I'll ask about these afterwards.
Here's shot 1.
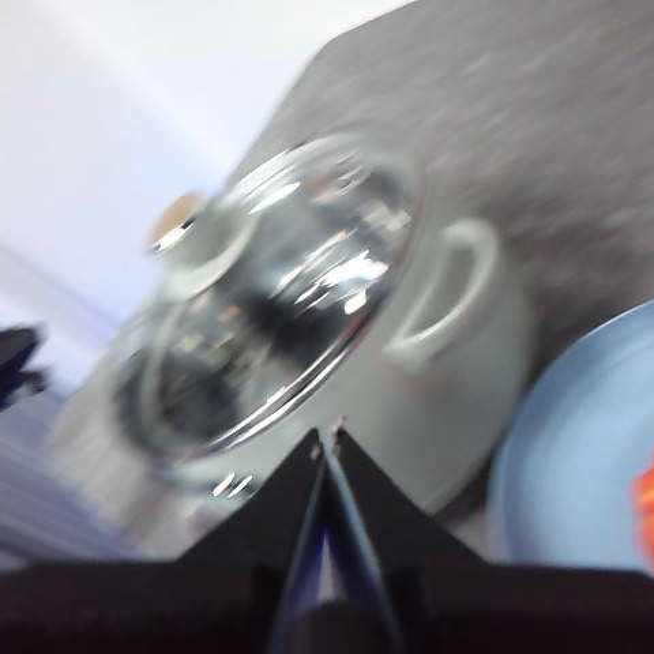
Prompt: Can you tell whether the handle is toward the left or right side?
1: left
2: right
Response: 2

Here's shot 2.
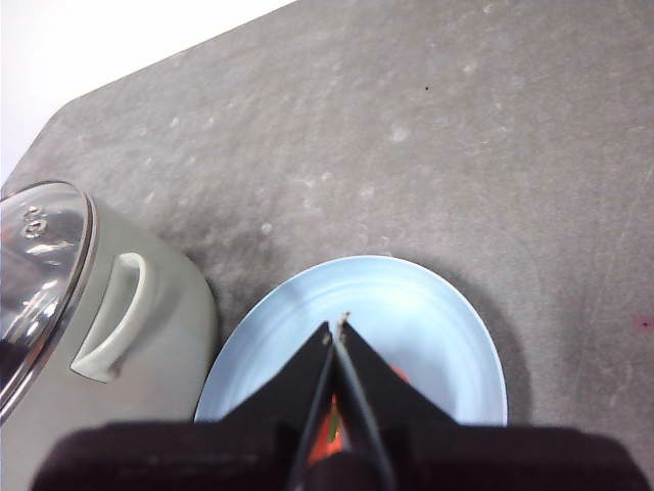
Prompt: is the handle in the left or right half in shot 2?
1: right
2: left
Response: 2

